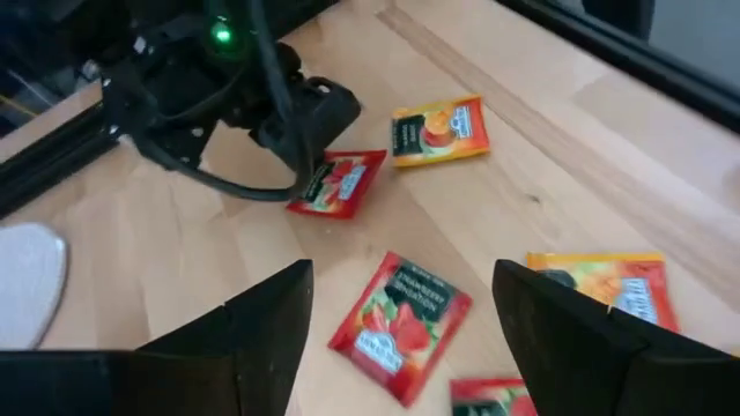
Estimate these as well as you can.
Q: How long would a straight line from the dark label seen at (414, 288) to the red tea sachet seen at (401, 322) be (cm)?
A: 2.4
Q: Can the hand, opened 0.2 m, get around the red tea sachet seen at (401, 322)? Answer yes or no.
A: yes
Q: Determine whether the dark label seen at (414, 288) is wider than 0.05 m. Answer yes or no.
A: no
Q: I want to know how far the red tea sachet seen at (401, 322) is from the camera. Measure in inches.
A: 9.3
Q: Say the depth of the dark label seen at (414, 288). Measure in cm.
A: 24.5
